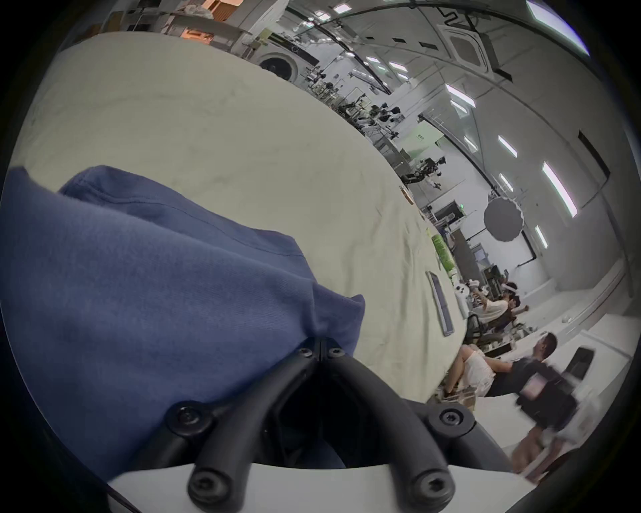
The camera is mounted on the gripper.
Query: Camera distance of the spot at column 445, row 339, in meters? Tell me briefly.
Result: From the lens, the spot at column 445, row 339 is about 0.318 m away.
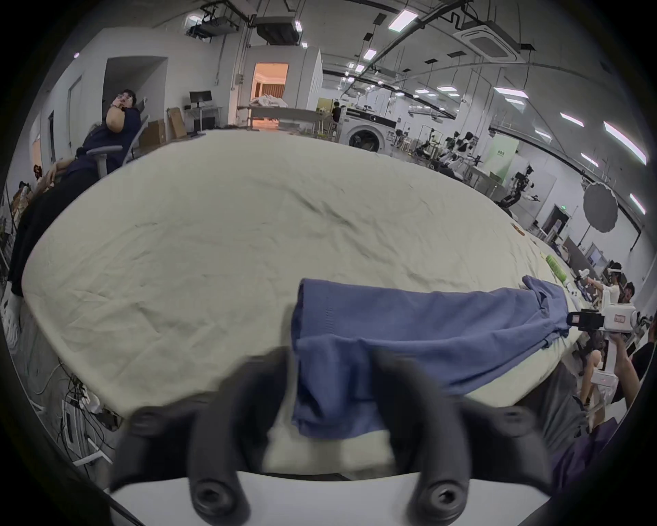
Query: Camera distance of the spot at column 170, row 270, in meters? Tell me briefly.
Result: From the lens, the spot at column 170, row 270 is about 0.159 m away.
